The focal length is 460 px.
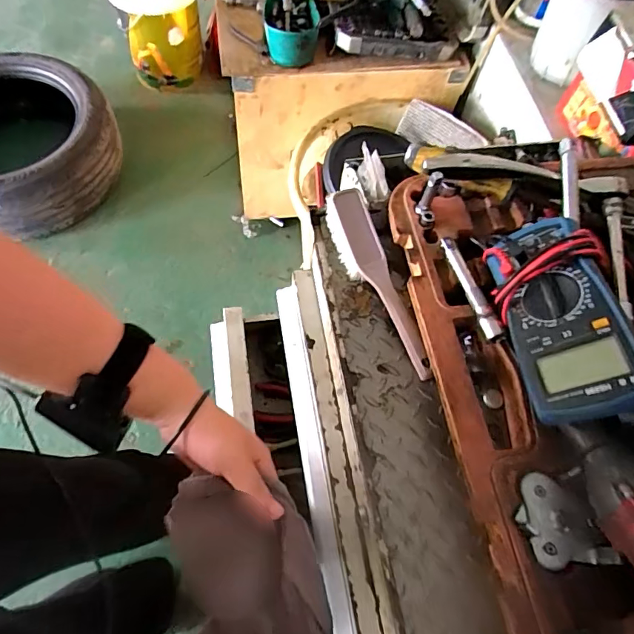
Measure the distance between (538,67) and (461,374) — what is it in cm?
81.0

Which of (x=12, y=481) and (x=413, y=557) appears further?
(x=12, y=481)

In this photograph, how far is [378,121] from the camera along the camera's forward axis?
3.786ft

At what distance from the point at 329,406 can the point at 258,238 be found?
3.751 feet

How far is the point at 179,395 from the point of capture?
343mm

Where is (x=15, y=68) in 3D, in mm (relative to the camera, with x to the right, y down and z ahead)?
(-1093, -901, 1617)

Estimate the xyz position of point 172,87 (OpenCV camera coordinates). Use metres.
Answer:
(-0.599, -0.953, 1.886)

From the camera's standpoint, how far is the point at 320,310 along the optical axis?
1.758ft

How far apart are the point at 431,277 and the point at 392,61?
79.0cm

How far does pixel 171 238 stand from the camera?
1599 mm

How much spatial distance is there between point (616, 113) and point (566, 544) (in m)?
0.66

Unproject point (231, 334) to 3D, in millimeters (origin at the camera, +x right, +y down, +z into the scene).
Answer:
(-122, 25, 651)

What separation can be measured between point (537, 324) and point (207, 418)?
29.5 centimetres

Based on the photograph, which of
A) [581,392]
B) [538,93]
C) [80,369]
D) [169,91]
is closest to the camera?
[80,369]

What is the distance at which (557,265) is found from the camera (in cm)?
42.6

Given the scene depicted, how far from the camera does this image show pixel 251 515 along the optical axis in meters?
0.33

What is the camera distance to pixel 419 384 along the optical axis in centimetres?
49.0

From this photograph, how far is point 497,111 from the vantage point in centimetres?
114.1

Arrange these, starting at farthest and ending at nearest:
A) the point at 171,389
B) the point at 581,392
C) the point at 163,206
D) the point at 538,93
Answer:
the point at 163,206
the point at 538,93
the point at 581,392
the point at 171,389

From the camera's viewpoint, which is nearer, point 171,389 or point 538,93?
point 171,389

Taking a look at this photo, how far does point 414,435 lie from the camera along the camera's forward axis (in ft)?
1.52

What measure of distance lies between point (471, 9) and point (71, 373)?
3.787 ft

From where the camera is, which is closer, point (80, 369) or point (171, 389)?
point (80, 369)
